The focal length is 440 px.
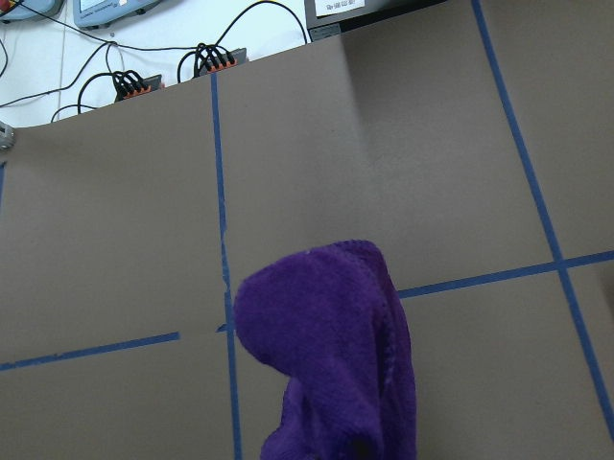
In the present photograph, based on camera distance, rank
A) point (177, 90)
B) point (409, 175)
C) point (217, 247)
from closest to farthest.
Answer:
point (409, 175)
point (217, 247)
point (177, 90)

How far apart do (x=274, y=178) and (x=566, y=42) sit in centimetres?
41.9

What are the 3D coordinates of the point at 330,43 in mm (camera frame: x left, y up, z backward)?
(-33, 276, -660)

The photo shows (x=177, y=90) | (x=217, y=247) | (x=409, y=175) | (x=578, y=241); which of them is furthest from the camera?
(x=177, y=90)

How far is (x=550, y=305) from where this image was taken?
48.7cm

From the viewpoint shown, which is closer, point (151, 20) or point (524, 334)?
point (524, 334)

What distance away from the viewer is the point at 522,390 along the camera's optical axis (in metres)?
0.47

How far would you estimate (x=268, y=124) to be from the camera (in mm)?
648

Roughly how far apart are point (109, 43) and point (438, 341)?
885 mm

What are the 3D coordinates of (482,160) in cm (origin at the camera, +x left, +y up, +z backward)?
(-21.7, 8.5, -55.3)

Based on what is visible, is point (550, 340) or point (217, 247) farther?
point (217, 247)

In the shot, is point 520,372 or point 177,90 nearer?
point 520,372

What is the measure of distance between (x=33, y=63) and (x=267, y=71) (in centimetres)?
64.4

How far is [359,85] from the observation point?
62.8 cm

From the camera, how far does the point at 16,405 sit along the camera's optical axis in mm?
617

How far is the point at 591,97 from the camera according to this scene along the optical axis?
0.54 m

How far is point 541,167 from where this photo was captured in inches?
20.97

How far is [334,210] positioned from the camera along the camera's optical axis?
1.915 ft

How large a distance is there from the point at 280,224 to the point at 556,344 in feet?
1.16

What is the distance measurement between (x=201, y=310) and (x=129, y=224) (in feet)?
0.59

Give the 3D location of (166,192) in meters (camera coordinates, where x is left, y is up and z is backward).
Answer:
(0.210, 0.054, -0.658)

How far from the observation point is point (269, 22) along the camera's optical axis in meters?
0.82

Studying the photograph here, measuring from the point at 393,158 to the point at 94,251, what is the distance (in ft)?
1.49
